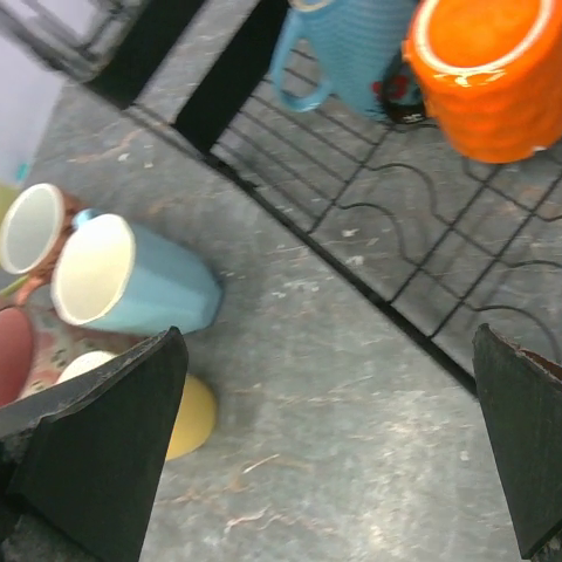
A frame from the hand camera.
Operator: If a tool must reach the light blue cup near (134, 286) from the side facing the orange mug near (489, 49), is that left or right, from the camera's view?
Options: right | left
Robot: right
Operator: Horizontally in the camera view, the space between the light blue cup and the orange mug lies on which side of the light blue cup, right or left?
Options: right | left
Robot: right
